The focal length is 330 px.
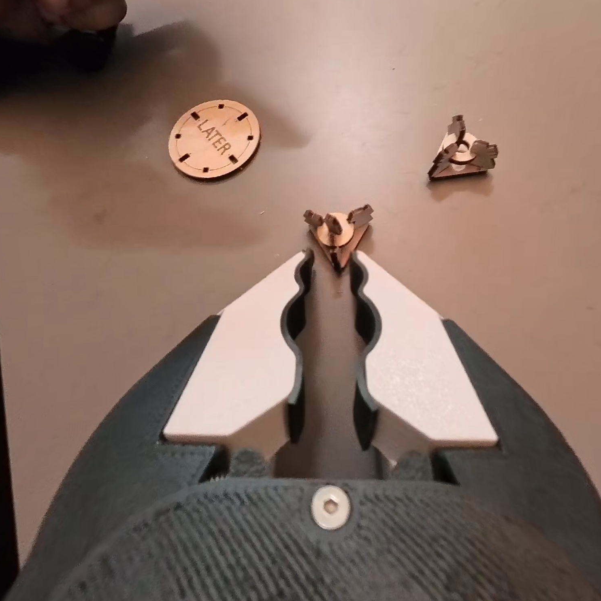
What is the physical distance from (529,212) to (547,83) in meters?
0.081

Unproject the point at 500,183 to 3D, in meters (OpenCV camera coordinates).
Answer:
(0.101, -0.059, 0.151)

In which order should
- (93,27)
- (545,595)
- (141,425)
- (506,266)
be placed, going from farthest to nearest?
(93,27)
(506,266)
(141,425)
(545,595)

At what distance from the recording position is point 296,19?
0.200 metres

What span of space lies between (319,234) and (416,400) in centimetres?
10.2

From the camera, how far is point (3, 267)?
0.632ft

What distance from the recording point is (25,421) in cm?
16.8

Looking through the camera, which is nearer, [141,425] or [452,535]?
[452,535]

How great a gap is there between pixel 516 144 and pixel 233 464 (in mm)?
190

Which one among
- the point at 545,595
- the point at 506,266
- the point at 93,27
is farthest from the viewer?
the point at 93,27

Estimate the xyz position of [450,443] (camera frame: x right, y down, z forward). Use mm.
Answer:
(29, 27, 62)

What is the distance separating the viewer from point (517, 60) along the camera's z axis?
0.539ft

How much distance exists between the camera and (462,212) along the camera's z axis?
151 millimetres

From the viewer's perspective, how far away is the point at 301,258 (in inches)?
4.79

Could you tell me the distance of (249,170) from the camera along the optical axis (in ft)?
0.589

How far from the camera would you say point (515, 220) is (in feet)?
0.477

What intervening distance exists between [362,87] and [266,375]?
179mm

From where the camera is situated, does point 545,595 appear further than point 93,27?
No

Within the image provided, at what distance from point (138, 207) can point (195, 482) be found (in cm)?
16.6

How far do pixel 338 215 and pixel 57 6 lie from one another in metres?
0.187

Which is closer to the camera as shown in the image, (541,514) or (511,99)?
(541,514)

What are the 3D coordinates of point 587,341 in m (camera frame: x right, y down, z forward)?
(0.123, 0.017, 0.128)

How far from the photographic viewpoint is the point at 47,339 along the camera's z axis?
0.580 feet
